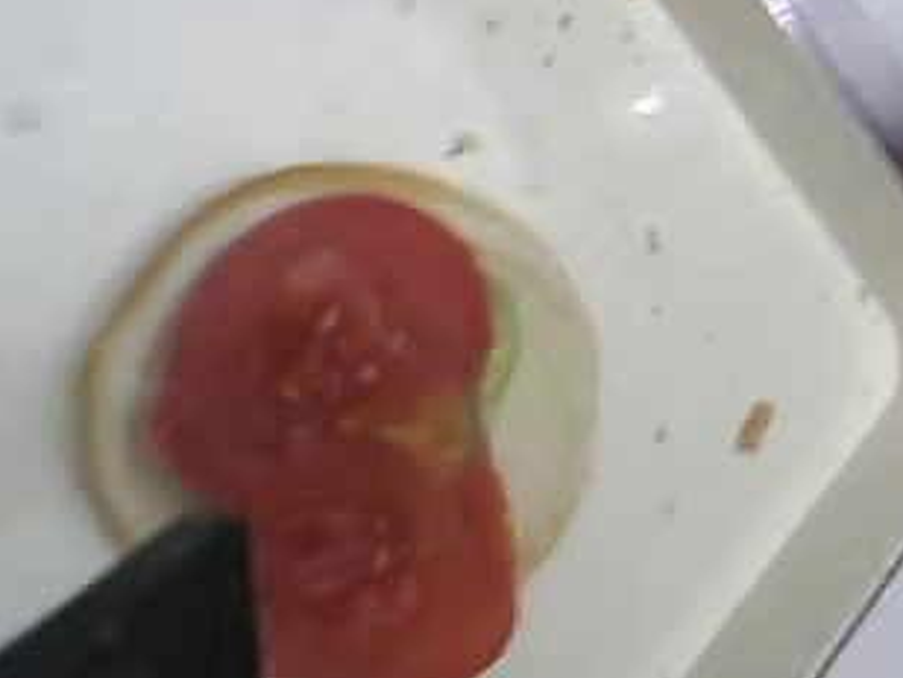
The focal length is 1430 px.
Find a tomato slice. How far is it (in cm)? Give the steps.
Location: (341, 318)
Edge pixels: (153, 410), (477, 265)
Size in the image = √((477 - 153)² + (410 - 265)²) = 355 px
Real size ≈ 5.7 cm
Distance from the camera = focal length × real size / size in the image = 1430 × 5.7 / 355 = 23.0 cm
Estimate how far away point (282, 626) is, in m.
0.236
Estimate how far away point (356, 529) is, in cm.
24.2
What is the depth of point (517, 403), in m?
0.263
